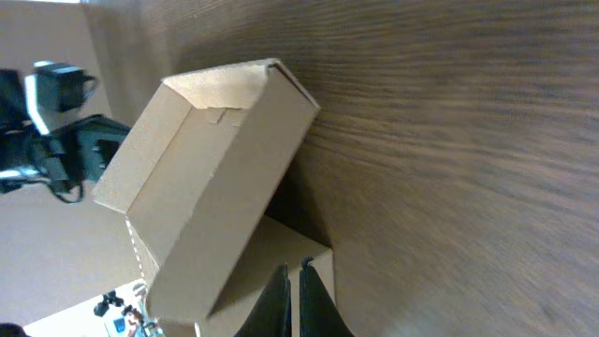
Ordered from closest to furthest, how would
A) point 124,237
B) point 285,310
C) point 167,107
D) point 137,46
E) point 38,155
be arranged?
point 285,310
point 167,107
point 38,155
point 137,46
point 124,237

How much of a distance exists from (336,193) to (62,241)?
0.882 m

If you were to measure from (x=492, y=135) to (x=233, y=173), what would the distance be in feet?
0.372

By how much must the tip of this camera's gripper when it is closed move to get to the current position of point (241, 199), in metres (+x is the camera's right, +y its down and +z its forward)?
(-0.028, -0.018, 0.060)

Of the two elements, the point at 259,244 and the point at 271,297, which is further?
the point at 259,244

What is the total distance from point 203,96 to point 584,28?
24.4 centimetres

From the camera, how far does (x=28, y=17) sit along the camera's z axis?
2.376 feet

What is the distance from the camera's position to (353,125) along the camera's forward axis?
0.172 meters

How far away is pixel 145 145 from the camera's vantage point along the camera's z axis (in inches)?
11.65

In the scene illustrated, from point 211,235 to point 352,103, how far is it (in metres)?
0.102

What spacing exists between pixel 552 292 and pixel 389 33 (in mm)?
125

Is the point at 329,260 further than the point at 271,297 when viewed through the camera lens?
Yes

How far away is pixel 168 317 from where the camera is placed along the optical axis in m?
0.146

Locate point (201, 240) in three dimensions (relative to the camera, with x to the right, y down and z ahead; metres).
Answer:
(-0.046, 0.035, 0.148)

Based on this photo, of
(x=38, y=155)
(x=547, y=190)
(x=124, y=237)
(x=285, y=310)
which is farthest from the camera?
(x=124, y=237)

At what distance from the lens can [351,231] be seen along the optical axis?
196 millimetres

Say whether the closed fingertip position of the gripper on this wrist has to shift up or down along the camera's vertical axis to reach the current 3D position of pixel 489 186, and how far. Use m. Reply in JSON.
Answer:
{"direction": "up", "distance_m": 0.027}

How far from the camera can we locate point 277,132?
0.158 m

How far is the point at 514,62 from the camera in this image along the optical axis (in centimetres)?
10.6

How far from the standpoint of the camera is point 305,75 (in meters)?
0.193

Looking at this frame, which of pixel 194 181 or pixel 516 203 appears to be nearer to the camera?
pixel 516 203

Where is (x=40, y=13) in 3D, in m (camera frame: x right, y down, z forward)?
(-0.625, -0.375, 0.735)

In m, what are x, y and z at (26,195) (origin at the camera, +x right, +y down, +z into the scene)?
(-0.648, 0.067, 0.721)

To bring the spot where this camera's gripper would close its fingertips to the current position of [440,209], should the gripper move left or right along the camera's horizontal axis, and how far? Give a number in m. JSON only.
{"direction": "right", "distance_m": 0.068}

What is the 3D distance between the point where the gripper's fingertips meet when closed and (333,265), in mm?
133

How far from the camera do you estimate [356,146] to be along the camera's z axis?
17.4 cm

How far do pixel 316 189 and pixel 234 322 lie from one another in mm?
97
